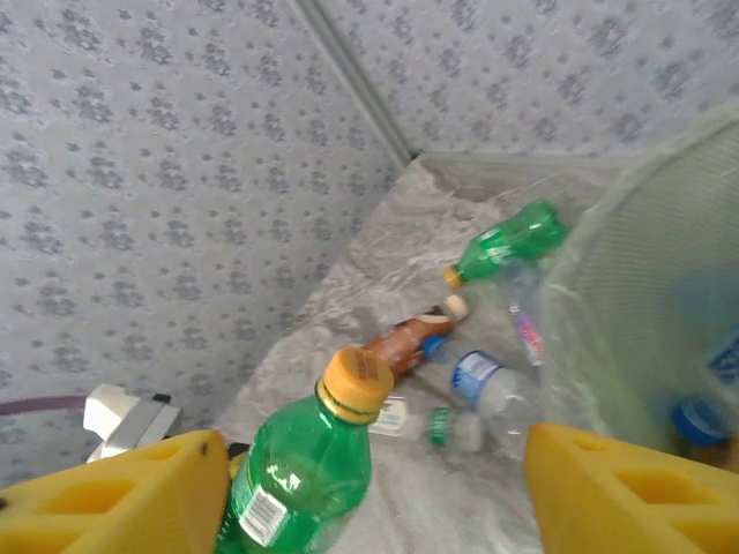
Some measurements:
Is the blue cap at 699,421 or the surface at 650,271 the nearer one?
The surface at 650,271
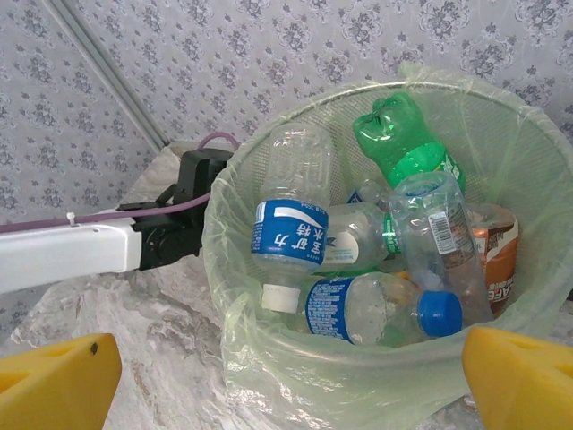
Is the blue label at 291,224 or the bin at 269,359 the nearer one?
The bin
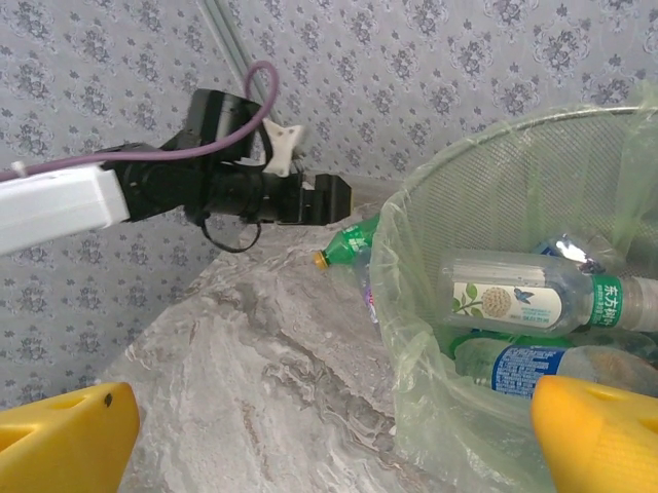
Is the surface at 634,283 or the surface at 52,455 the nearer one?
The surface at 52,455
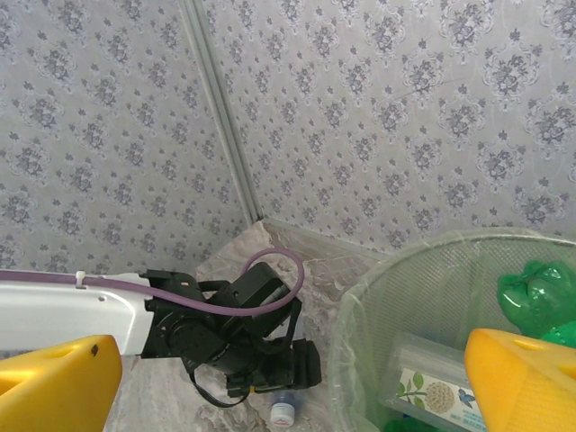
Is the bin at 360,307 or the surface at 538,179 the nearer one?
The bin at 360,307
